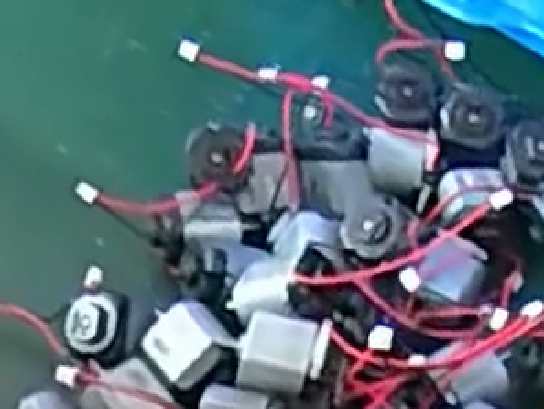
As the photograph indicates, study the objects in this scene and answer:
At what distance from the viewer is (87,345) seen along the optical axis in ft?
1.091

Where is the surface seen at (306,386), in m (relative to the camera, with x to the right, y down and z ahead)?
(0.008, 0.043, 0.315)

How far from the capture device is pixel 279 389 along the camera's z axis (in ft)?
1.035

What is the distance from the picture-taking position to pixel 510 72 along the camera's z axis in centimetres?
41.6

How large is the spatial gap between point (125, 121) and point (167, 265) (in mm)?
57

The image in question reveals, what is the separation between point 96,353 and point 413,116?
0.378 feet

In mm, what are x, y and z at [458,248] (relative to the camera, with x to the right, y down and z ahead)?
(50, 12, 355)

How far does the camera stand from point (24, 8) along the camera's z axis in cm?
44.1

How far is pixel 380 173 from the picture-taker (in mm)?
381

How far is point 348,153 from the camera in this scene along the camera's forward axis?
367 millimetres

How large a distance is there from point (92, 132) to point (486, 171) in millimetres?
116

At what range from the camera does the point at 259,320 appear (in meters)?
0.324

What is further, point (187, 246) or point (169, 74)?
point (169, 74)

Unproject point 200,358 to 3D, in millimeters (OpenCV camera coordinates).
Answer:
(-17, 37, 326)

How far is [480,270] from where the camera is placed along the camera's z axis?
0.362m

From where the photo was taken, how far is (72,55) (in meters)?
0.426

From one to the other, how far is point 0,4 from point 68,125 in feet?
0.199

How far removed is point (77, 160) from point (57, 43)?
0.047 metres

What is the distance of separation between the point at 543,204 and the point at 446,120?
0.127ft
